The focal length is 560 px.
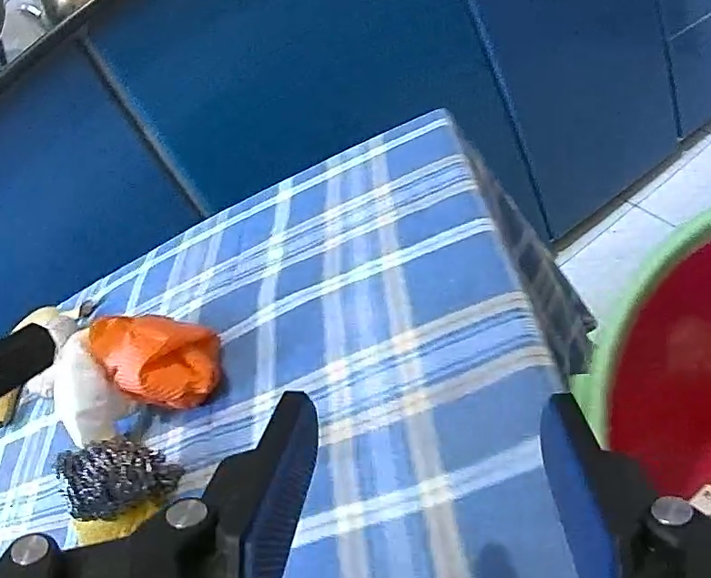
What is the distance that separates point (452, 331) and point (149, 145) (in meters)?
0.537

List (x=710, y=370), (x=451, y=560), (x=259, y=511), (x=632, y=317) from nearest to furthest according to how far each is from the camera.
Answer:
(x=259, y=511)
(x=451, y=560)
(x=632, y=317)
(x=710, y=370)

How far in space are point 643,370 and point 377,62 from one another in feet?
1.907

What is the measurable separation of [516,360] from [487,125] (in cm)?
65.7

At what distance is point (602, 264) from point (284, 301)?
782mm

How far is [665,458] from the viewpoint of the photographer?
33.1 centimetres

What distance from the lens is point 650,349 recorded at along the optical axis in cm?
25.8

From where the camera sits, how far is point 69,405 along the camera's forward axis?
0.303 metres

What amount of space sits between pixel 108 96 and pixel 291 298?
439 millimetres

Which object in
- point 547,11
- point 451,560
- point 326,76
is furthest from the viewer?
point 547,11

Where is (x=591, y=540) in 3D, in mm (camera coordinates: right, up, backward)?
(37, -41, -78)

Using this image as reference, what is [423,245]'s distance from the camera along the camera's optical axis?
33.0cm

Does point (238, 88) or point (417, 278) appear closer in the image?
point (417, 278)

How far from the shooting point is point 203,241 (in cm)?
48.5

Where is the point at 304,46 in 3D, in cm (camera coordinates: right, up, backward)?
(-7.2, 30.6, -66.5)

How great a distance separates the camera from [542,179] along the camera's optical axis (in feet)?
2.981

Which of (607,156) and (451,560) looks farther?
(607,156)

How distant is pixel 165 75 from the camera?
2.038 ft

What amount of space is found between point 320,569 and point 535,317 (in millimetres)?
155

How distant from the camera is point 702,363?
0.295 metres

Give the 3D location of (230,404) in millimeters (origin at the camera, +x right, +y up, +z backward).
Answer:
(-73, -66, -313)

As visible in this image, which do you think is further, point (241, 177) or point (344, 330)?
point (241, 177)

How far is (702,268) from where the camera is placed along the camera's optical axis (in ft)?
0.833
